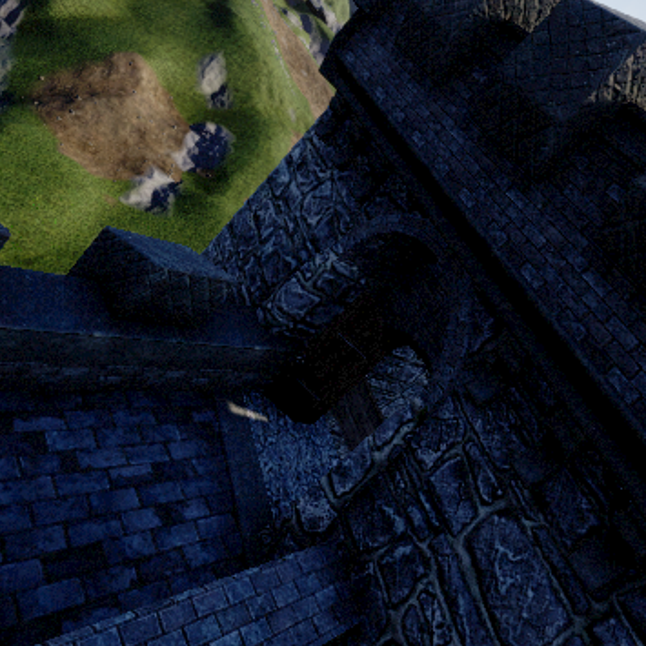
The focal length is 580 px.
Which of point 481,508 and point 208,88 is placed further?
point 208,88

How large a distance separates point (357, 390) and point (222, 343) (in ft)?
15.5

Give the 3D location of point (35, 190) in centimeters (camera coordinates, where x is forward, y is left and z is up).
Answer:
(2756, 1314, 628)

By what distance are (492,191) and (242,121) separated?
37.4m

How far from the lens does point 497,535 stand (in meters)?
6.10

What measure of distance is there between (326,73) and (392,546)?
26.0 ft

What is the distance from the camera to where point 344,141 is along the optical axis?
32.8 ft

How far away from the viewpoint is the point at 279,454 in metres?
9.66

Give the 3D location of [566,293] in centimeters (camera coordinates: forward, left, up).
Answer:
(570, -247, 31)

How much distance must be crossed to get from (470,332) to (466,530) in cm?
216

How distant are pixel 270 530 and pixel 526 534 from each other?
3.61 metres

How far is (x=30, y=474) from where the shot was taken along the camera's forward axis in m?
6.77

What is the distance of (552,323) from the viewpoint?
5.67m

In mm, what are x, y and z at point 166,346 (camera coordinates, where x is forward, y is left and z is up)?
(8045, 2039, -259)

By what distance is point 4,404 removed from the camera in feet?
23.2

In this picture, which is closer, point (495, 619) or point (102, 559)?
point (495, 619)

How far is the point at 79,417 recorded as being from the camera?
7624 millimetres

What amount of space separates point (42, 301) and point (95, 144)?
1157 inches

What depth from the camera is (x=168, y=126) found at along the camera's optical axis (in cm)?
3702

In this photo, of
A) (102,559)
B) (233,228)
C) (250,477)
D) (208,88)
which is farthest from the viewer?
(208,88)

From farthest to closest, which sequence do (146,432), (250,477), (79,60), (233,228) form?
(79,60)
(233,228)
(250,477)
(146,432)

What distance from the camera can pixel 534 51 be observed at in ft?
20.3

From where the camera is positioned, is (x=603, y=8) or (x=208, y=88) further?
(x=208, y=88)
